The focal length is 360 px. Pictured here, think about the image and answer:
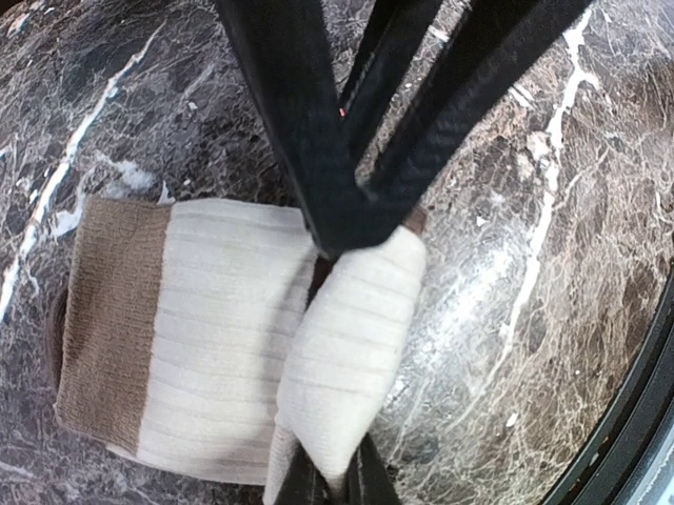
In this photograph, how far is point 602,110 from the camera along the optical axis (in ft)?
0.427

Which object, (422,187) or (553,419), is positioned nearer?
(422,187)

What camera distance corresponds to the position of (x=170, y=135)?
11.1 cm

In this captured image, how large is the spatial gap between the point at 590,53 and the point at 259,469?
236 millimetres

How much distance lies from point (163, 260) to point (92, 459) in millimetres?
79

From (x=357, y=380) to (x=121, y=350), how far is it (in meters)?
0.063

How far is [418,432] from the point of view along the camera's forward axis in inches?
4.09

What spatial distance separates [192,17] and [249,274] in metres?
0.110

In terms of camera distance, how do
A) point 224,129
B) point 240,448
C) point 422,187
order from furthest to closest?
point 224,129 > point 240,448 > point 422,187

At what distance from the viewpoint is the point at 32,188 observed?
0.104m

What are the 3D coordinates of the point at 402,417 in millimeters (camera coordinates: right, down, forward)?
(23, 51, 104)

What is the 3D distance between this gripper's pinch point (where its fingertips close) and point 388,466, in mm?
26

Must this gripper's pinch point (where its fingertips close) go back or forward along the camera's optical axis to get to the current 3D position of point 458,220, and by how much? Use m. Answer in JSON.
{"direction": "forward", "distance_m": 0.024}

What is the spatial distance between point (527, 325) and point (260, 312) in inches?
3.53

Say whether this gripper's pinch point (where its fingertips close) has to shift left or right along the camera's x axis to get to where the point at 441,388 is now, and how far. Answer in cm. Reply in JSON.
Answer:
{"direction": "right", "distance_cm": 3.4}

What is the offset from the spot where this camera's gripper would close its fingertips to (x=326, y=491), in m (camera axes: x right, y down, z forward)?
(-0.002, 0.000, -0.023)

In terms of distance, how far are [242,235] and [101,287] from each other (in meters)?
0.043

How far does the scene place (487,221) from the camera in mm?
116

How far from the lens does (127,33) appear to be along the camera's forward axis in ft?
0.378

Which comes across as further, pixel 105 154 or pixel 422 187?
pixel 105 154

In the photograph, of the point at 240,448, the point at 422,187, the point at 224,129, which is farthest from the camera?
the point at 224,129

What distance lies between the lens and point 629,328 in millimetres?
116

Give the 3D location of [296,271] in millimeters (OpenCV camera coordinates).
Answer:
(-9, 5, 98)

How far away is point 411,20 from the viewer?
71 millimetres

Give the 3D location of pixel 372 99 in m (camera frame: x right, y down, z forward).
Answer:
(0.011, -0.038, 0.082)

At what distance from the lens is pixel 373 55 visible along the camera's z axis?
0.076 m

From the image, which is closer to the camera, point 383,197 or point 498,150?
point 383,197
